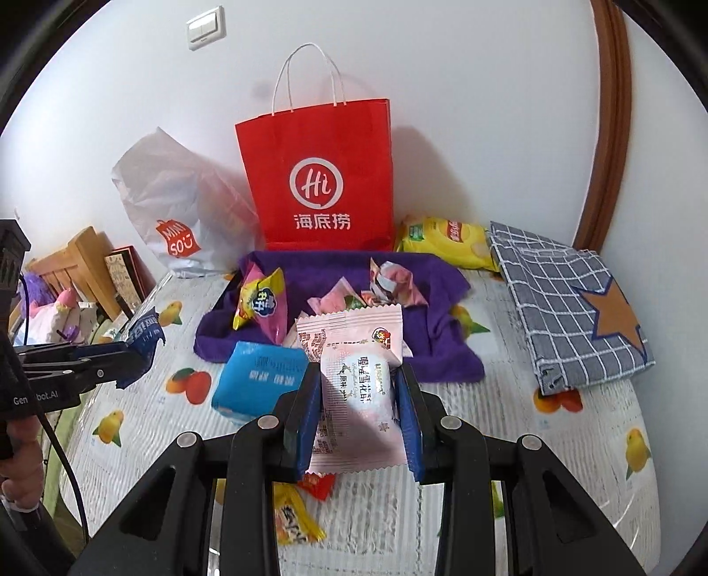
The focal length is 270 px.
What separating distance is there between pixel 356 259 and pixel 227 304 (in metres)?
0.22

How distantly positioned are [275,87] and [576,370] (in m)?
0.65

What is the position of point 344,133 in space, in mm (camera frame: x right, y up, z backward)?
(-21, 225, -315)

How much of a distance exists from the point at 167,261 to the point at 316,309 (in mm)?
364

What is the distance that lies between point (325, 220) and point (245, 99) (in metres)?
0.30

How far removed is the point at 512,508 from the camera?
1.97 inches

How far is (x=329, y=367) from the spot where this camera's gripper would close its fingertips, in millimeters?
24

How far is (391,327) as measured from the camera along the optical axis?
12.1 cm

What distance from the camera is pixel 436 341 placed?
0.31 m

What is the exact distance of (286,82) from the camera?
0.36 m

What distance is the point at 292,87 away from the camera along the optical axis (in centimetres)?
36.6

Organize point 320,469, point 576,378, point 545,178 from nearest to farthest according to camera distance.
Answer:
1. point 320,469
2. point 576,378
3. point 545,178

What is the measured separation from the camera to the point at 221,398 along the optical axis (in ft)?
0.79

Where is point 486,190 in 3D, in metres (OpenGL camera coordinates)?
(0.249, 0.219, -0.465)

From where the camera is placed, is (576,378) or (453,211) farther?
(453,211)

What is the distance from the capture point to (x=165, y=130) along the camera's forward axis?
0.41 m

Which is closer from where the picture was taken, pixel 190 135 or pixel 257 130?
pixel 257 130

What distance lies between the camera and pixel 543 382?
25.9cm

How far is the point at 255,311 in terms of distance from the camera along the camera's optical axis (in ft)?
1.11

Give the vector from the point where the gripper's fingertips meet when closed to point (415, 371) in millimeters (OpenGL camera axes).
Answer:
(61, -41, -164)

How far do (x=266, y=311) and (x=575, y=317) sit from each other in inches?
18.02

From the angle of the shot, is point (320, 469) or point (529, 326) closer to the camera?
point (320, 469)

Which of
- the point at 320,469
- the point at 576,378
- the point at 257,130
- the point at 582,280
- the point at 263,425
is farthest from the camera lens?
the point at 582,280

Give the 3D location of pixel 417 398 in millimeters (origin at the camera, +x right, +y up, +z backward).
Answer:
(20, -34, -91)

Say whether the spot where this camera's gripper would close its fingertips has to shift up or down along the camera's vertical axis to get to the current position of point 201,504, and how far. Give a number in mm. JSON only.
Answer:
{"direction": "down", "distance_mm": 17}

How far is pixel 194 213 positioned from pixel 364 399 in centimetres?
43.3

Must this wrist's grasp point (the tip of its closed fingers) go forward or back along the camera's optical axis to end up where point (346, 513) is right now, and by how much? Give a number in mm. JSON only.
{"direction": "forward", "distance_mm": 71}
